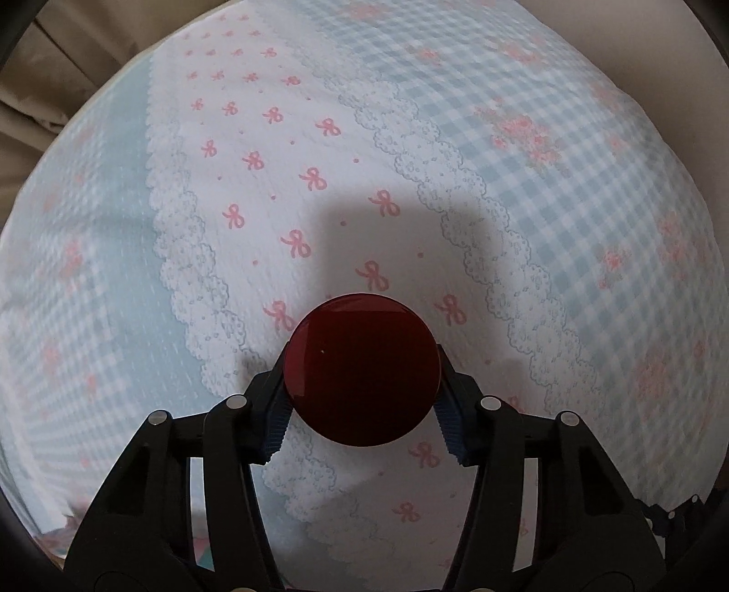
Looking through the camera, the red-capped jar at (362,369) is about 8 cm away.
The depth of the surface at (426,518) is 9 cm.
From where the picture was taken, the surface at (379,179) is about 12 cm away.
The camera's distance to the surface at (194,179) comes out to 13 cm.
